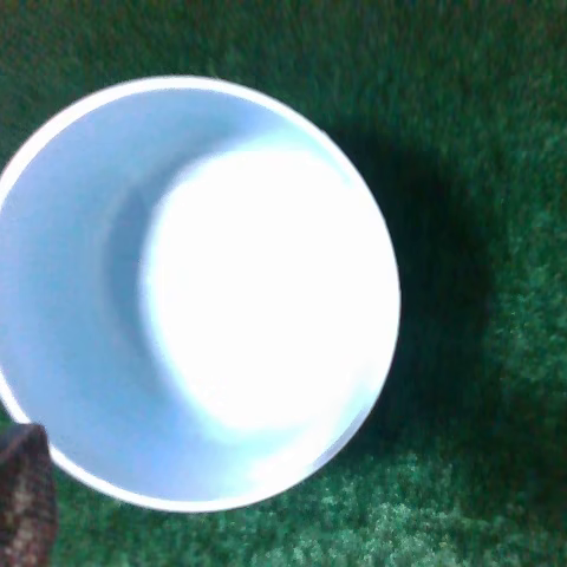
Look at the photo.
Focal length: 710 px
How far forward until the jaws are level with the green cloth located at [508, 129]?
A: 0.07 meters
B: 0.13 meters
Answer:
B
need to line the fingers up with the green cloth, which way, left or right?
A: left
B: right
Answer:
B
